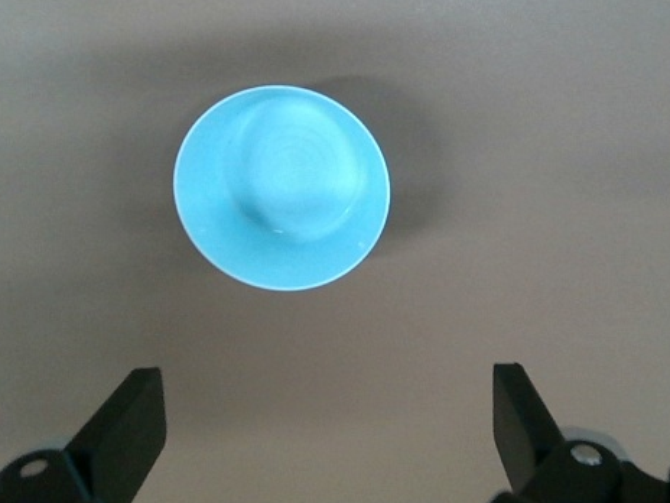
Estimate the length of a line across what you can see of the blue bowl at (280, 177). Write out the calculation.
Actual size ≈ 12.1 cm
Opposite edges: (173, 187), (389, 187)
Apparent size = 389 - 173 = 216 px
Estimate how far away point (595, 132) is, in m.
0.338
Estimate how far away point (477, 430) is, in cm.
40.5
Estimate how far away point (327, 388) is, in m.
0.397
